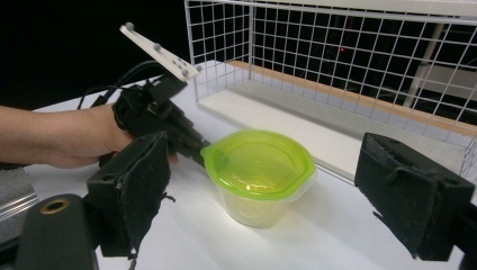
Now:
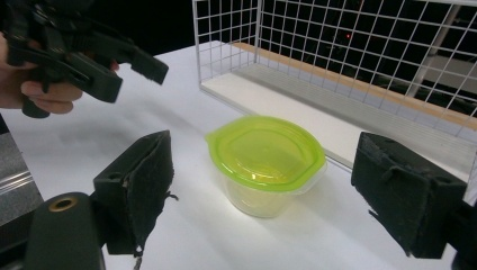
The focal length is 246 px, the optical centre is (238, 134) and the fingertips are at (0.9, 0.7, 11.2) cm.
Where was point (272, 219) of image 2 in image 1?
[269, 229]
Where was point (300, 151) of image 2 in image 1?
[292, 161]
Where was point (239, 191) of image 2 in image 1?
[236, 203]
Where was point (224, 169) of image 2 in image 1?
[221, 182]
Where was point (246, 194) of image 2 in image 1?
[243, 205]
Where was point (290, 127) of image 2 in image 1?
[281, 139]
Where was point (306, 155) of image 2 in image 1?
[297, 165]
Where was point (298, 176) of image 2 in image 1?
[290, 185]
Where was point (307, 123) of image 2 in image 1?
[300, 134]
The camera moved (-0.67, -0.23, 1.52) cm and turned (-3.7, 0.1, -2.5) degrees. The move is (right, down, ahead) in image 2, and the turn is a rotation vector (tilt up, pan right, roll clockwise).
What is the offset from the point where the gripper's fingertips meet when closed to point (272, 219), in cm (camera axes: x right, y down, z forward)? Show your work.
Match in image 1: (269, 229)
Lens distortion: small
Without the rotation = (269, 229) rotated by (3.7, -0.1, 2.5) degrees = (264, 212)
Parallax in x = 264 - 272 = -8 px, too small to triangulate
Estimated depth: about 24.0 cm
Right of the camera = (x - centre x) * depth / focal length = (272 - 238) * 24.0 / 246 = 3.3 cm
Down from the camera = (y - centre y) * depth / focal length = (219 - 134) * 24.0 / 246 = 8.3 cm
Offset = (right, down, depth) - fingertips = (3.3, 8.3, 24.0) - (0.9, 0.7, 11.2) = (2.4, 7.6, 12.8) cm
Is that point where the fingertips would close? no
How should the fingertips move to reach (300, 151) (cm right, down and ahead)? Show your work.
Match in image 1: (292, 161)
Lens distortion: small
Without the rotation = (292, 161) rotated by (3.7, -0.1, 2.5) degrees = (290, 147)
Parallax in x = 290 - 300 = -10 px
Pixels from centre = 290 - 238 = 52 px
Depth = (focal length * move right - pixels from centre * move ahead) / parallax = (246 * (-0.67) - 52 * 1.52) / (-10) = (-164.82 - 79.04) / (-10) = -243.86 / (-10) = 24.4 cm
Right of the camera: about 6.3 cm
Down from the camera: about 1.7 cm
Offset = (right, down, depth) - fingertips = (6.3, 1.7, 24.4) - (0.9, 0.7, 11.2) = (5.4, 1.0, 13.2) cm
Is that point where the fingertips would close? no
